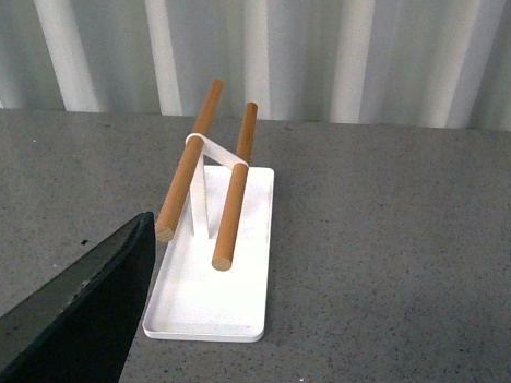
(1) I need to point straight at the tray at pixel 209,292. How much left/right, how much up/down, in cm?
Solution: Left 9 centimetres / down 27 centimetres.
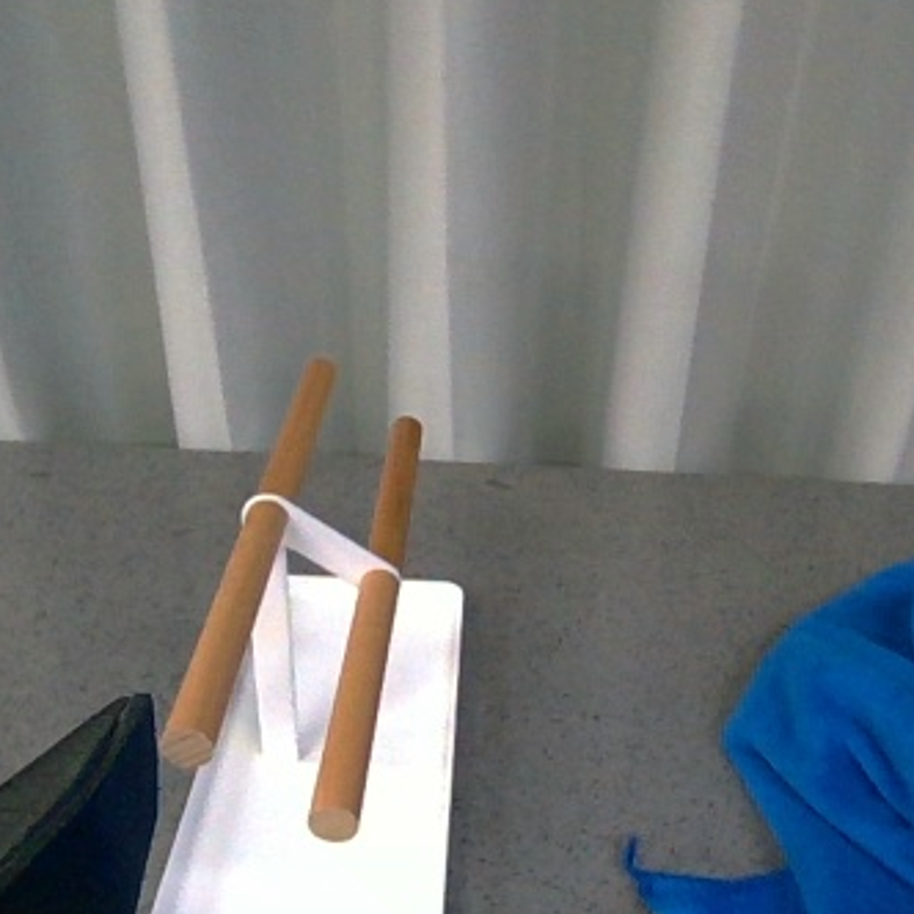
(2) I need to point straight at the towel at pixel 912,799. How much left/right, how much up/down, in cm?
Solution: Right 15 centimetres / down 24 centimetres.
